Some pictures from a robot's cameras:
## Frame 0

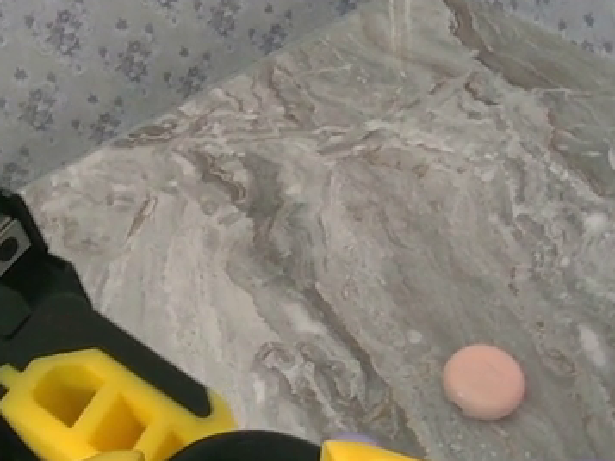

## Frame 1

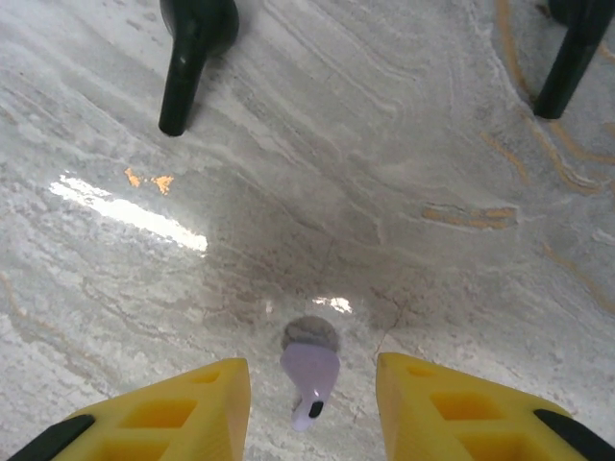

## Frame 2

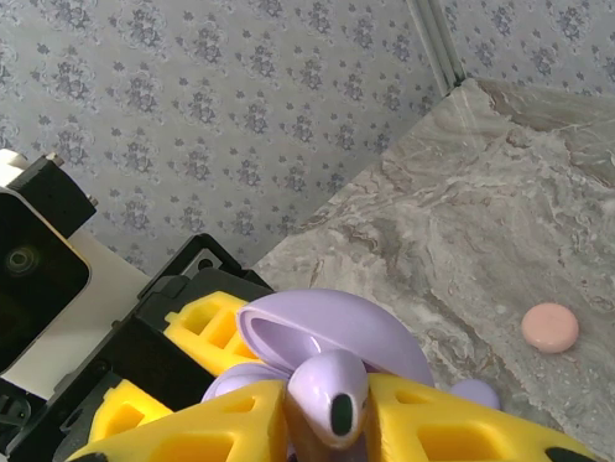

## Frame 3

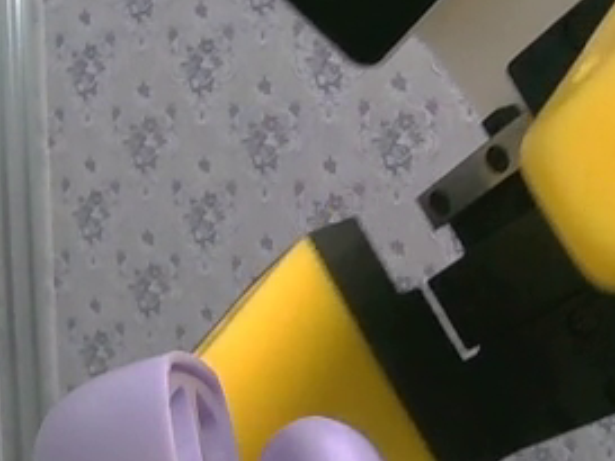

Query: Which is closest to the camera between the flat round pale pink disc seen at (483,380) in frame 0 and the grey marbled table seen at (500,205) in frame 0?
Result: flat round pale pink disc
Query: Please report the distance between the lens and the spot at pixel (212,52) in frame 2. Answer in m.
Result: 0.685
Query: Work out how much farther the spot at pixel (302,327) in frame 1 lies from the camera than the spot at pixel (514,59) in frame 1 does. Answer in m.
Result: 0.025
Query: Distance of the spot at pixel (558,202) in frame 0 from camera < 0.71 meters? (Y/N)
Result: Y.
